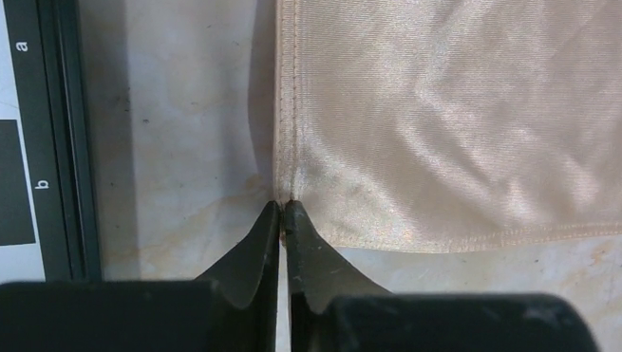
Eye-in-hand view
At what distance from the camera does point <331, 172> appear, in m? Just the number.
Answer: 0.153
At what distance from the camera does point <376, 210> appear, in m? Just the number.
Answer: 0.166
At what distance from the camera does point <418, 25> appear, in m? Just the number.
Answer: 0.143
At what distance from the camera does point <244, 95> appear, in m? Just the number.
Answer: 0.132
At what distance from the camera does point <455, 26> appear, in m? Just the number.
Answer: 0.147
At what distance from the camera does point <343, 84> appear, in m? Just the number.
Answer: 0.142
